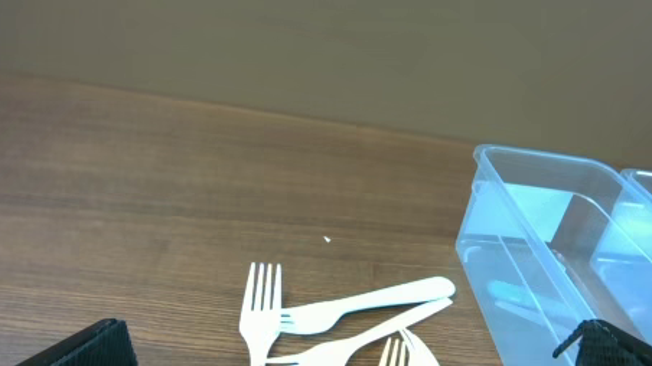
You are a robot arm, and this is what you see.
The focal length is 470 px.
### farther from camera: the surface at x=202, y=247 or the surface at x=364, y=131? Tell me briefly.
The surface at x=364, y=131 is the farther one.

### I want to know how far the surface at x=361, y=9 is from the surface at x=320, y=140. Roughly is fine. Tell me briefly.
Estimated: 16 cm.

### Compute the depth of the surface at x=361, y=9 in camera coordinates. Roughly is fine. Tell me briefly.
Maybe 56 cm.

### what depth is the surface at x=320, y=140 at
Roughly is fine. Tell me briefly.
Around 57 cm.

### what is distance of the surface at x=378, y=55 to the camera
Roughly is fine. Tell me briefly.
Looks like 59 cm.

